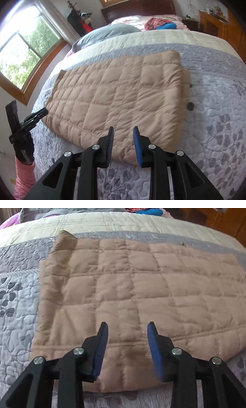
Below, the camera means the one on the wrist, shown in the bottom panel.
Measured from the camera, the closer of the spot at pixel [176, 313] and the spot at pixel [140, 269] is the spot at pixel [176, 313].
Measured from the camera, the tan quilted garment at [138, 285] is 7.6 inches away.
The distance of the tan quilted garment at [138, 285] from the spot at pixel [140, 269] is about 1.5 inches.
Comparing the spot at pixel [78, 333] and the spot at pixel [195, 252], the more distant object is the spot at pixel [195, 252].
